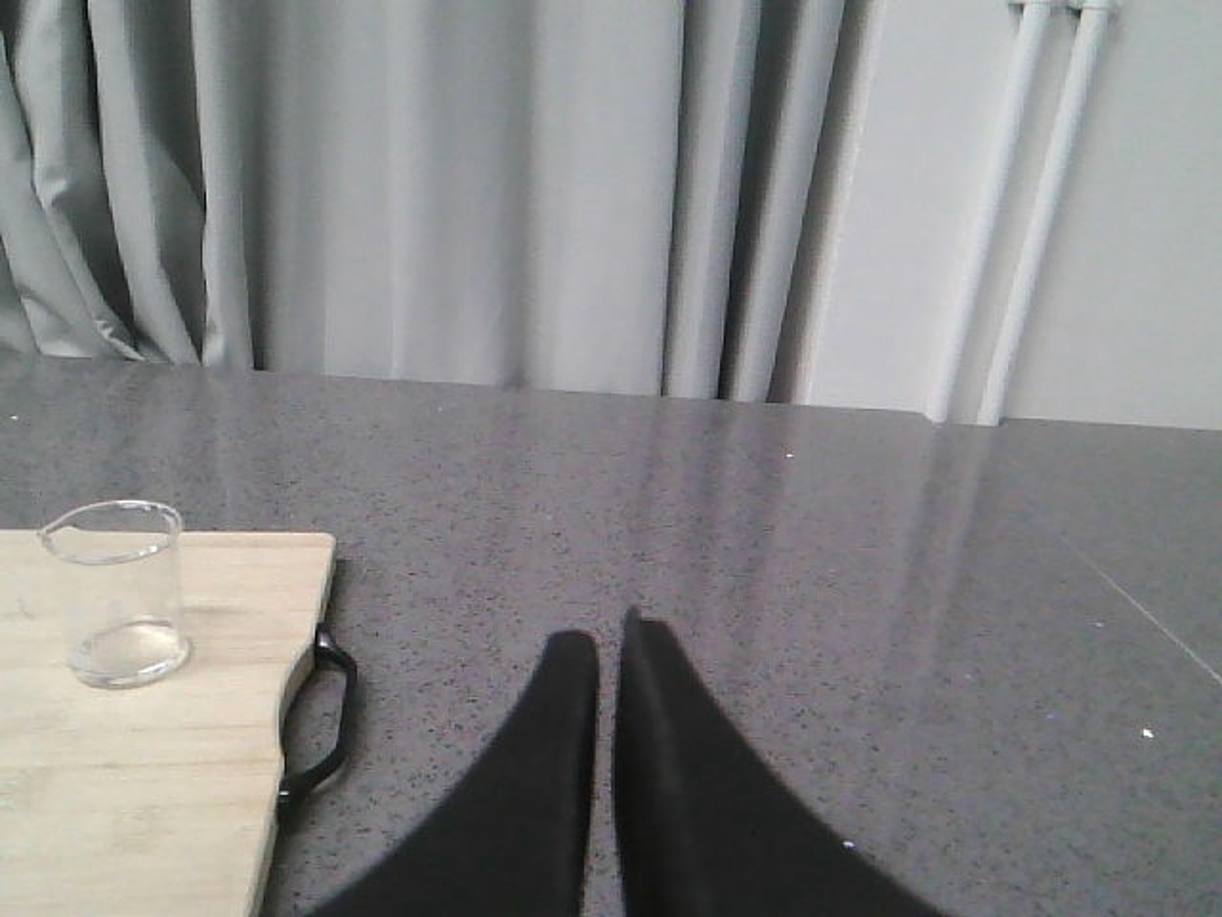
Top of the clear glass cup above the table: 7.6 cm
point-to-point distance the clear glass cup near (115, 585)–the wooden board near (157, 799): 8.6 cm
